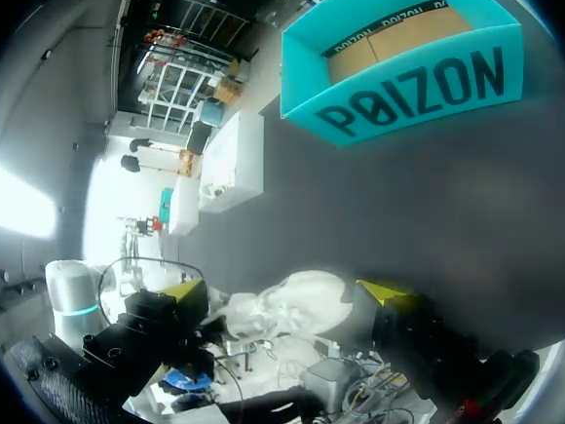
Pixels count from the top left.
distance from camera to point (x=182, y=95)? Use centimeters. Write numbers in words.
three hundred thirty-nine centimetres
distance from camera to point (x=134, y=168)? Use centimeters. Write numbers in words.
three hundred fifty-two centimetres
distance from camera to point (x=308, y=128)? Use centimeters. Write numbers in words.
thirty-four centimetres
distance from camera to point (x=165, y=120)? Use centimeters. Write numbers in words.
three hundred eighty-three centimetres
